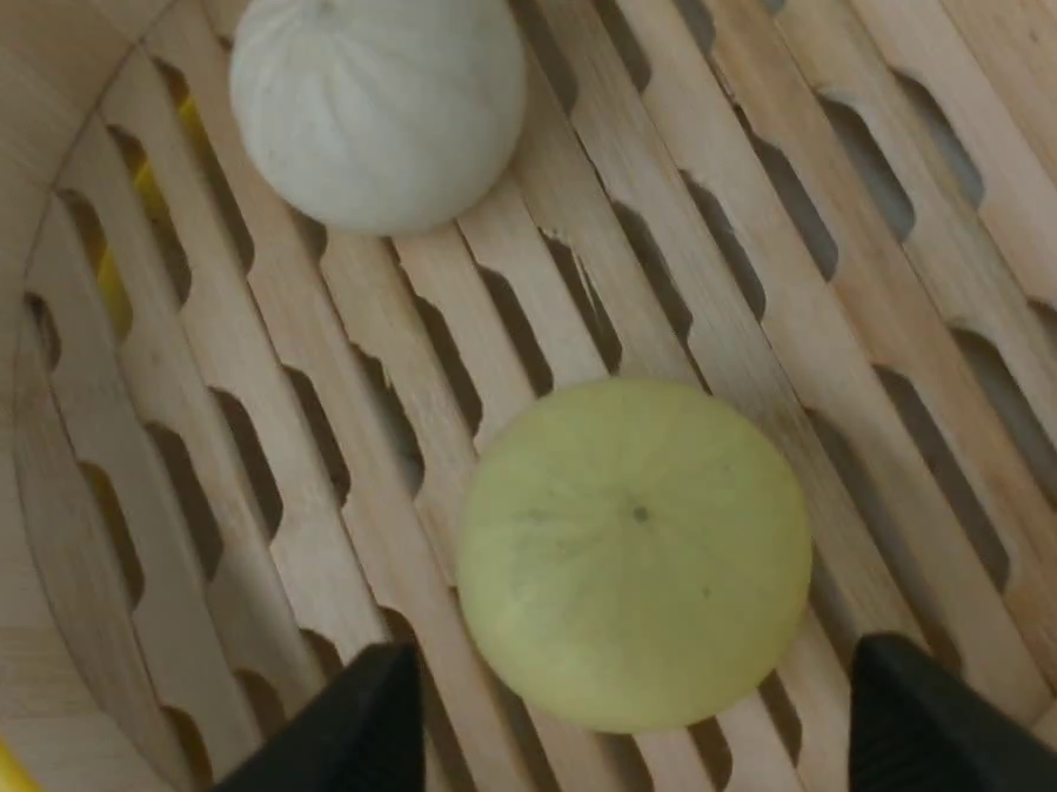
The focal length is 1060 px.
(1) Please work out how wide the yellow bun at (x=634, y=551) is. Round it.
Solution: Roughly 6 centimetres.
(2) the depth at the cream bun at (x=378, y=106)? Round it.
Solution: Somewhere near 18 centimetres.
